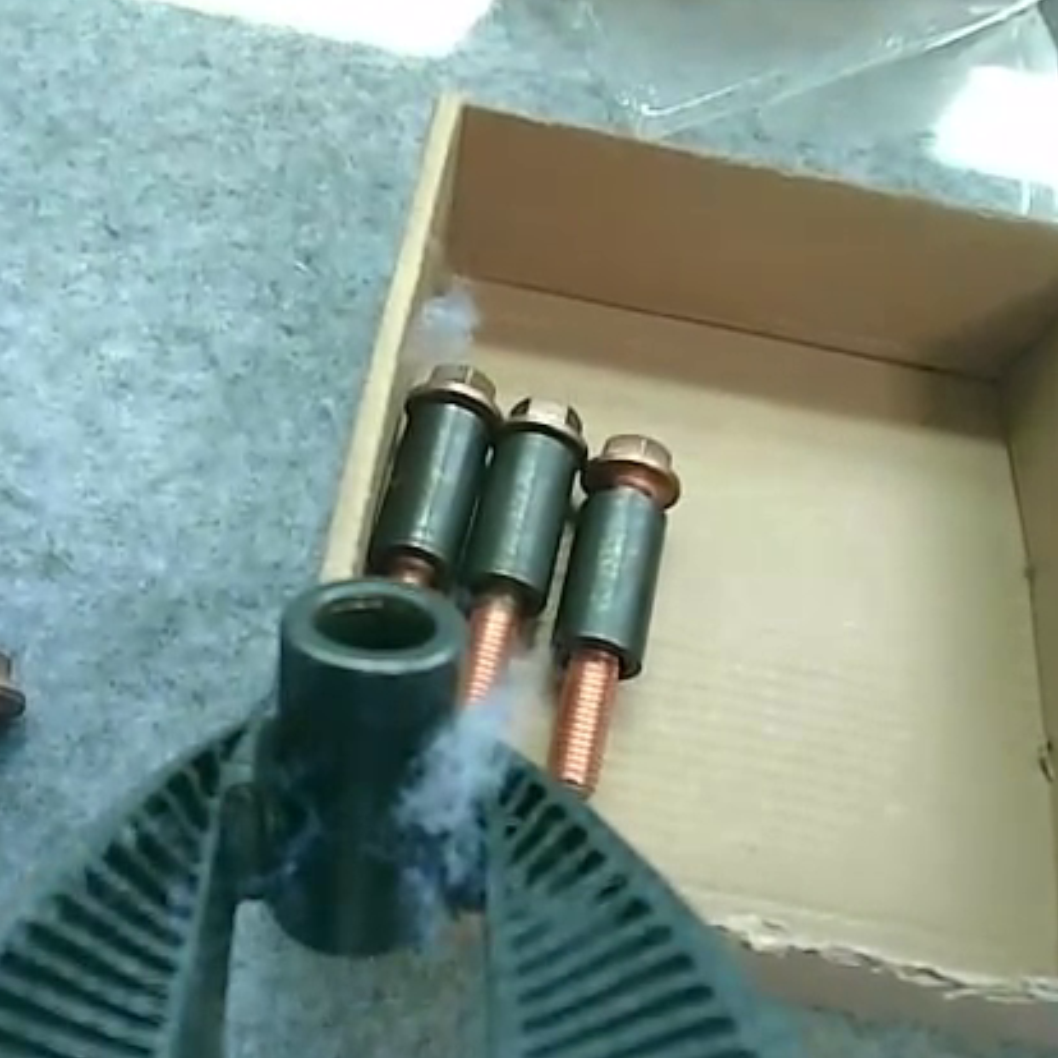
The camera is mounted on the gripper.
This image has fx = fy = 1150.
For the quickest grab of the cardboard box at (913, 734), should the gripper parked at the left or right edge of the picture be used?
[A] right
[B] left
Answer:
[A]
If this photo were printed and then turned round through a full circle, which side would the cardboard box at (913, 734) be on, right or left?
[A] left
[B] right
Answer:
[B]
